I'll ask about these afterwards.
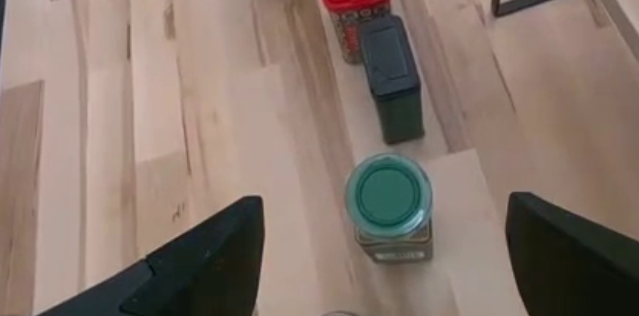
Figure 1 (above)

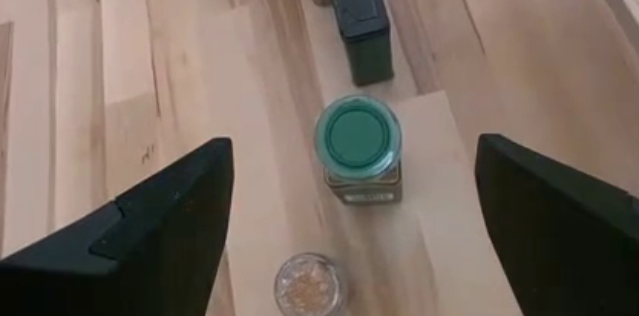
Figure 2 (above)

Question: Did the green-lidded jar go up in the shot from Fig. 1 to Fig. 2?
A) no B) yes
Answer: B) yes

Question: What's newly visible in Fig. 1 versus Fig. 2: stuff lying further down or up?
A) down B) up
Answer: B) up

